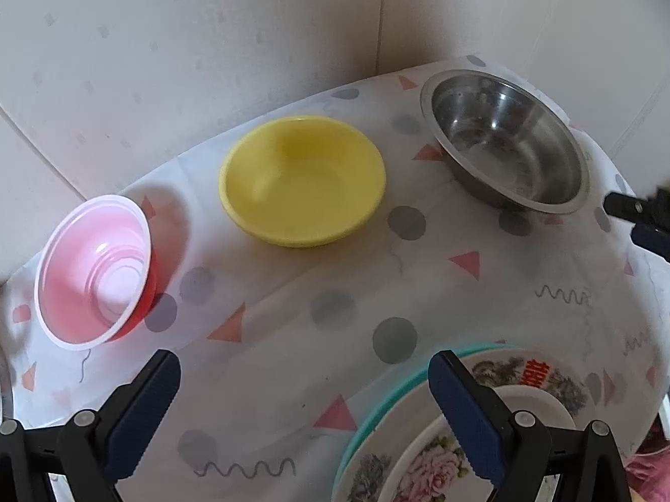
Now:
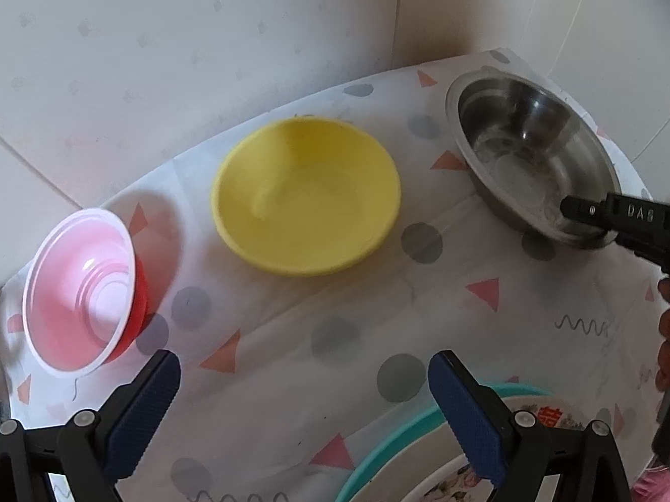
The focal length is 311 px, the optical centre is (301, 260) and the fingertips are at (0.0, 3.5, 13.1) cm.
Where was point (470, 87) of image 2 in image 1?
[442, 85]
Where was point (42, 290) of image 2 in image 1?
[54, 273]
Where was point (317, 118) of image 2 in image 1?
[310, 117]
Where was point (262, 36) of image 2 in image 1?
[259, 46]
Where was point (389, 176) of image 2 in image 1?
[375, 163]
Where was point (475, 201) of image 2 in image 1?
[454, 186]
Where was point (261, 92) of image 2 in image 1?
[257, 98]
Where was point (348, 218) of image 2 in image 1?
[340, 202]
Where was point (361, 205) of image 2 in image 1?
[350, 189]
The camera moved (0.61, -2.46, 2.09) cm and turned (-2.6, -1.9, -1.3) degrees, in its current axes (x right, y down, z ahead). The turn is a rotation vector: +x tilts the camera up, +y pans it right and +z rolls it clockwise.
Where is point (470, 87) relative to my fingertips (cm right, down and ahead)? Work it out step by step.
In image 1: (442, 85)
Lens distortion: too large to triangulate
Estimated depth ≈ 18.7 cm
Right of the camera ≈ 13.1 cm
Down from the camera ≈ -13.4 cm
Offset = (right, down, depth) - fingertips = (13.1, -13.4, 18.7) - (0.0, 3.5, 13.1) = (13.1, -16.9, 5.6) cm
Would closing now pinch that exact spot? no
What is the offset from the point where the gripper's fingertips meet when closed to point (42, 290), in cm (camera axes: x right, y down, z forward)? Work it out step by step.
In image 1: (54, 273)
Lens distortion: too large to triangulate
Estimated depth ≈ 17.0 cm
Right of the camera ≈ -19.3 cm
Down from the camera ≈ 2.2 cm
Offset = (right, down, depth) - fingertips = (-19.3, 2.2, 17.0) - (0.0, 3.5, 13.1) = (-19.3, -1.3, 3.9) cm
Would closing now pinch that exact spot? no
